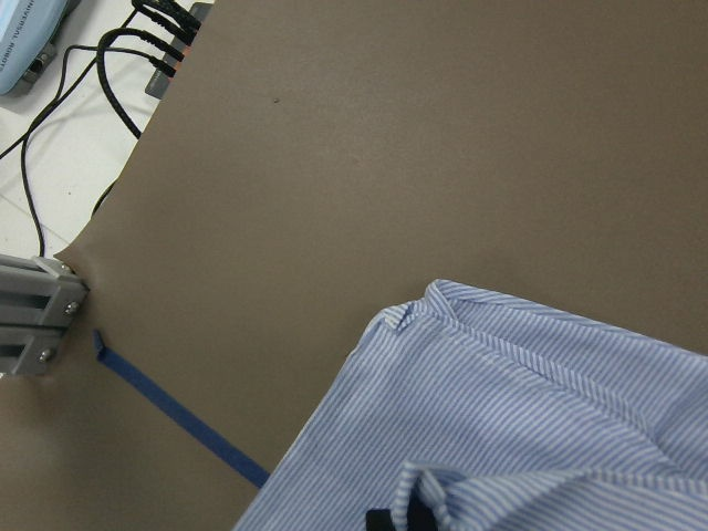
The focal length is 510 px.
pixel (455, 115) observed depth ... 27.2 cm.
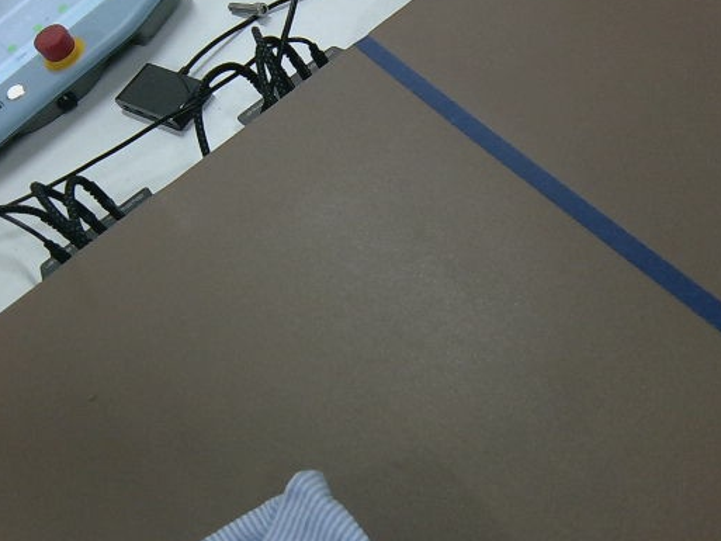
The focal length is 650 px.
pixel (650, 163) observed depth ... 28.1 cm.
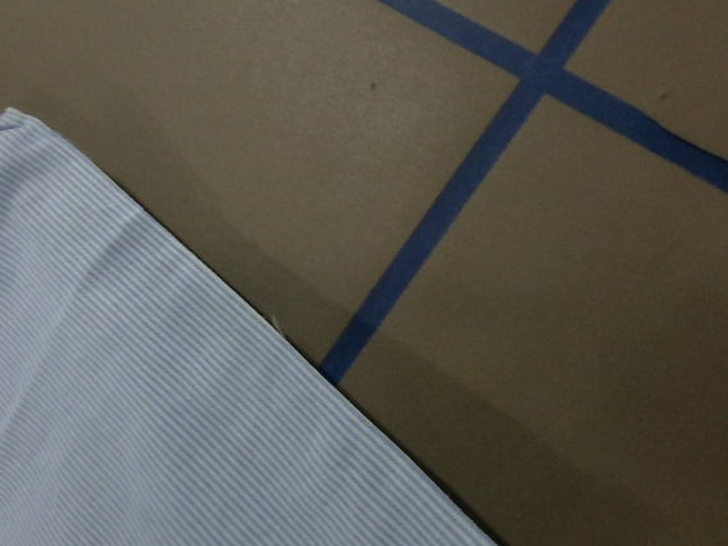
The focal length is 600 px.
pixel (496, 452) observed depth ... 19.5 cm.
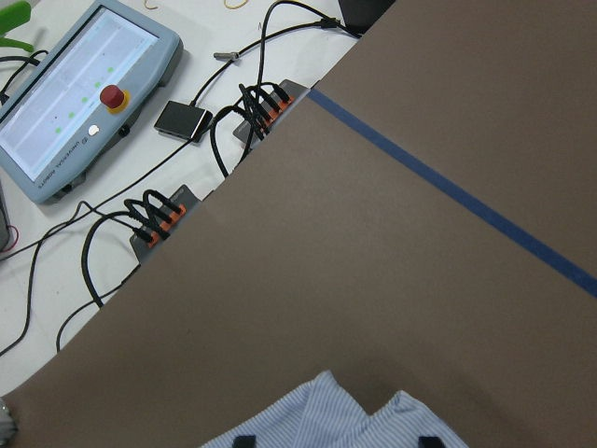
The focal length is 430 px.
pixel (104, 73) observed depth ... 60.6 cm.
